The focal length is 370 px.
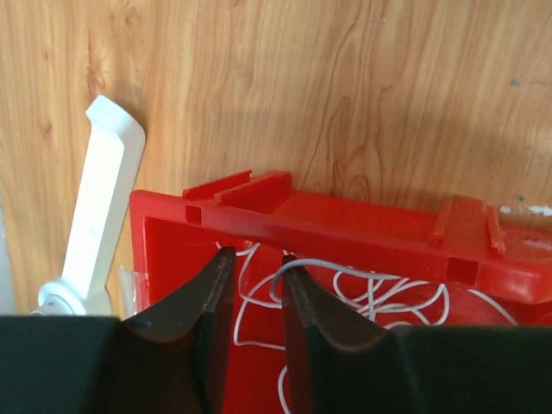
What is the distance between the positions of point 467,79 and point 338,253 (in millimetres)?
97

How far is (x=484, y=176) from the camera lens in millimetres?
160

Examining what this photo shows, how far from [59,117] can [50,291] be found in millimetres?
138

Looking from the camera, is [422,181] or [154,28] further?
[154,28]

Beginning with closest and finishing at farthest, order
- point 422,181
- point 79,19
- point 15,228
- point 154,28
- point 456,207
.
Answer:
point 456,207 < point 422,181 < point 154,28 < point 79,19 < point 15,228

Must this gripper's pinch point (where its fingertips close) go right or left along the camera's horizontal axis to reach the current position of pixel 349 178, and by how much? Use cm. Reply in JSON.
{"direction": "right", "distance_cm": 4.4}

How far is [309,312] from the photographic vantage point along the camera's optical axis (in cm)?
8.5

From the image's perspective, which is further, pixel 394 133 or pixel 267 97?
pixel 267 97

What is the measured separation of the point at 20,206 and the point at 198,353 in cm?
34.8

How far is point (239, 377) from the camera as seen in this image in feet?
0.656

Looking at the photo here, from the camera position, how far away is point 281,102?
19.3cm

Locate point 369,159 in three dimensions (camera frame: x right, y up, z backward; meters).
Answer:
(0.044, 0.023, -0.180)

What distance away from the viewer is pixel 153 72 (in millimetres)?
226

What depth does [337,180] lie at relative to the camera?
19.0cm

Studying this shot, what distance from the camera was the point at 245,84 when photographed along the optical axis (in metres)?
0.200

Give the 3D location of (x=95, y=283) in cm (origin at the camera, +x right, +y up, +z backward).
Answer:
(-14.3, -6.0, -28.7)

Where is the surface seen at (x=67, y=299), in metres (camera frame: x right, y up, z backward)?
(-0.165, -0.073, -0.285)

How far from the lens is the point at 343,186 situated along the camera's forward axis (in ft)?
0.622

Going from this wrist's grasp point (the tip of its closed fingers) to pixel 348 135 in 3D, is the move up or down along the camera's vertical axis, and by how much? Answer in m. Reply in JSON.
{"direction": "up", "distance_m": 0.054}

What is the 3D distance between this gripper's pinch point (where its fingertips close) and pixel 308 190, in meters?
0.063

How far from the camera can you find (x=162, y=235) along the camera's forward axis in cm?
15.8

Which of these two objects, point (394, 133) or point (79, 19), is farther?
point (79, 19)

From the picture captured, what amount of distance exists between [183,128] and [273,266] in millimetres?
100

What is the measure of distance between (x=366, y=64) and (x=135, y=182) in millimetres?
170

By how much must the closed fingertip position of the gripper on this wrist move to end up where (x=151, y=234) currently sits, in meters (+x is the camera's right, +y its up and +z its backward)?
(-0.044, 0.009, -0.003)

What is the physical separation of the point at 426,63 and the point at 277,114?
7.4 cm

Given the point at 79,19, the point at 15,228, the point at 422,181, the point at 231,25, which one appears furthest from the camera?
the point at 15,228
